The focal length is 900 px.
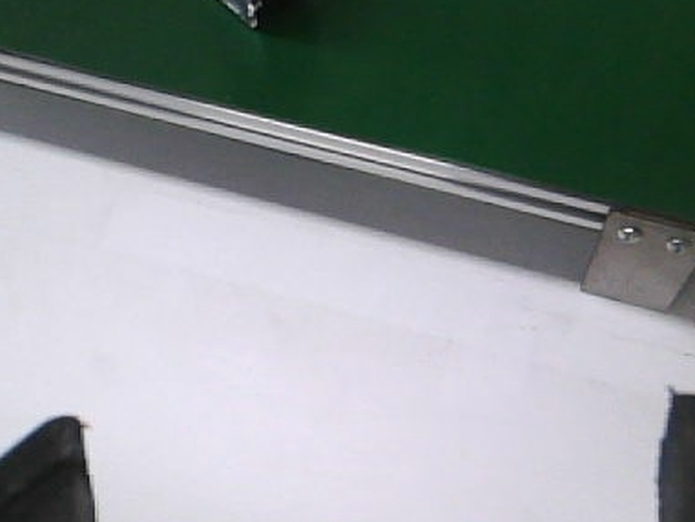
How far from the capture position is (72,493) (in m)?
0.106

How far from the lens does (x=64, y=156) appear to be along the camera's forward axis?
0.402 metres

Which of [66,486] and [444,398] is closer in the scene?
[66,486]

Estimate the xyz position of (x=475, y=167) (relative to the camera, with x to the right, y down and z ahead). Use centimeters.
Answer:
(4.3, -3.2, 30.3)

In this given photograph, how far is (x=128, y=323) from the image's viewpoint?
36.7 centimetres

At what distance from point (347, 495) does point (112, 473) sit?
8.9cm

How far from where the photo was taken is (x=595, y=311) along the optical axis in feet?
1.150

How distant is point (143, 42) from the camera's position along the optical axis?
33.5cm

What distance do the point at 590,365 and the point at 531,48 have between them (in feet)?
0.397

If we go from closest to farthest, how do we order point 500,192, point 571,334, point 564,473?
point 500,192 < point 564,473 < point 571,334

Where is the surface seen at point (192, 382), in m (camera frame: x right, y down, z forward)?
(-0.060, 0.047, 0.355)

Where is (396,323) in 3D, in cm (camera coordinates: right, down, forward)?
(2.0, 2.5, 35.7)

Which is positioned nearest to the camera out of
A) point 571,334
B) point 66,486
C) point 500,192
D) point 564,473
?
point 66,486

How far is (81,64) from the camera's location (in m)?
0.333

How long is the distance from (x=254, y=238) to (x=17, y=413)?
114 mm

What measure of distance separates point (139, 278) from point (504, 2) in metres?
0.183

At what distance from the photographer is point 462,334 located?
1.156 ft

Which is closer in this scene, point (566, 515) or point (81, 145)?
point (566, 515)

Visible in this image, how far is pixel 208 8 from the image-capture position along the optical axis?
33.9 cm

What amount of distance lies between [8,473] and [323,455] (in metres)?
0.247

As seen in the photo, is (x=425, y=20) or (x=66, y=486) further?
(x=425, y=20)

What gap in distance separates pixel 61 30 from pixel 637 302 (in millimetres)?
242

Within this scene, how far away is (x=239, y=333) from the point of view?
362mm
